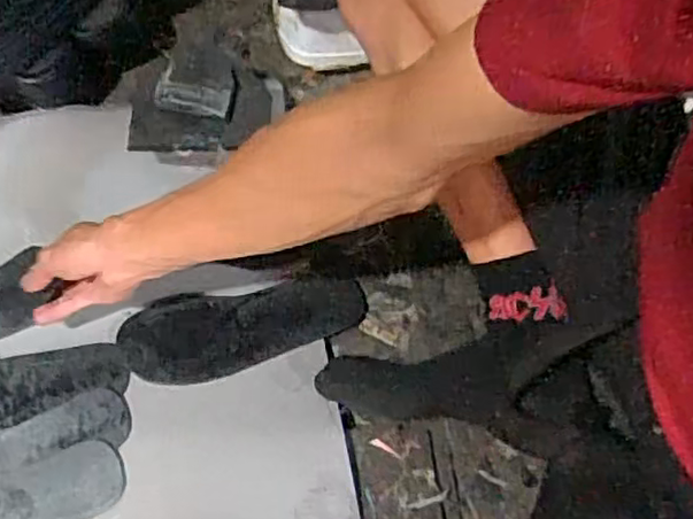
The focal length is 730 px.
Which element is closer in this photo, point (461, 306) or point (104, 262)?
point (104, 262)

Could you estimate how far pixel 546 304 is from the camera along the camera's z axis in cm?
63.3

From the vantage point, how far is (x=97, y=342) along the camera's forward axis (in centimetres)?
71.1

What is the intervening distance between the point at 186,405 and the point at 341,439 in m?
0.149

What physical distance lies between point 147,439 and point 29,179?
0.328m

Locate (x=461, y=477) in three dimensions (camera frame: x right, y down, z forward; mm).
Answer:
(104, 202, 679)

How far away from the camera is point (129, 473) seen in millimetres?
641

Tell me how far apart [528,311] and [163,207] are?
31.2cm

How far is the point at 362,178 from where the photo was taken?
0.468m

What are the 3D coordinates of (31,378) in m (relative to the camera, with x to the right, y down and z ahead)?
(-0.310, 0.116, 0.677)

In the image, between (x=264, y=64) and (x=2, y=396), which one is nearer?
(x=2, y=396)

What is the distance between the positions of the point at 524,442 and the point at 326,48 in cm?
45.1

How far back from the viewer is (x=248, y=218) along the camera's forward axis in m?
0.519

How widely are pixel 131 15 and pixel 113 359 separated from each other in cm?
36.4

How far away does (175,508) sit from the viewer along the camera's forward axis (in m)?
0.637

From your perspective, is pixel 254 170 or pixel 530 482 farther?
pixel 530 482

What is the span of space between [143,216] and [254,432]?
0.232m

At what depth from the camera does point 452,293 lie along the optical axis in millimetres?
760

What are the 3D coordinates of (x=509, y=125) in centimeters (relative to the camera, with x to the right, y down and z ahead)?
(8.0, -6.6, 39.1)

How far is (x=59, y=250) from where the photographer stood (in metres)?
0.608

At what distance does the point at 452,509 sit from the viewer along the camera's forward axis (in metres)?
0.664

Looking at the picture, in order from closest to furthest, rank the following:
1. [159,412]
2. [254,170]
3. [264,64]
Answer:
[254,170], [159,412], [264,64]

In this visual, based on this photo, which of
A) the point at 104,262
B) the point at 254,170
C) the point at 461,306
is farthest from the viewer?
the point at 461,306
